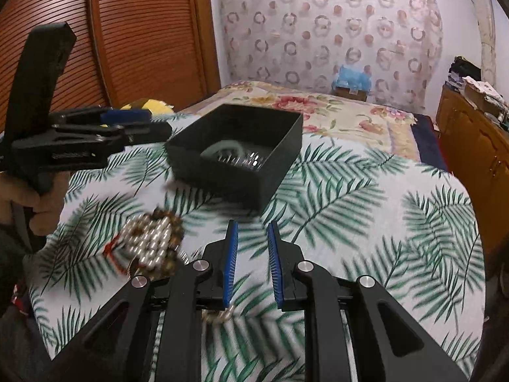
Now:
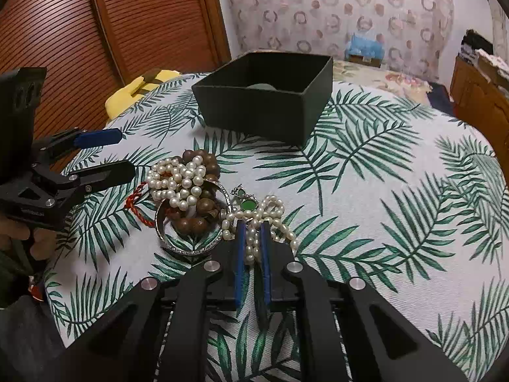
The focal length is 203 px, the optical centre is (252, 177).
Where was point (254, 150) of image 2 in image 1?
[216, 212]
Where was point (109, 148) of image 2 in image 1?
[91, 187]
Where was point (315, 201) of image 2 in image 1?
[263, 269]
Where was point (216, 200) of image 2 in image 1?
[178, 261]
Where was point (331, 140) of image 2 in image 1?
[290, 204]
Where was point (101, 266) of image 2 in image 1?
[84, 302]
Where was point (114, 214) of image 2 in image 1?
[94, 256]
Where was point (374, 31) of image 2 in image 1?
[362, 63]
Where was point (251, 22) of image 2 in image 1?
[242, 51]
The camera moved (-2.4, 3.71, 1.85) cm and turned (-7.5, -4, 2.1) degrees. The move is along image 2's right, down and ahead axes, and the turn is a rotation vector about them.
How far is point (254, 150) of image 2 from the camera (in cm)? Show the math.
Match in image 1: (216, 212)
Lens distortion: small
With the camera's turn undone = (216, 212) rotated by (7.5, 4, -2.1) degrees = (232, 186)
Disparity in y = 186 - 150 = 36 px
Pixels from centre = 186 - 177 = 9 px
Depth = (focal length · move down - pixels from centre · move ahead) / disparity = (203 · 3.71 - 9 · 1.85) / 36 = (753.13 - 16.65) / 36 = 736.48 / 36 = 20.5 cm
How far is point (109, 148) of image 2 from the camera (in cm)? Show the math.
Match in image 1: (91, 187)
Lens distortion: too large to triangulate
Depth ≈ 26.5 cm
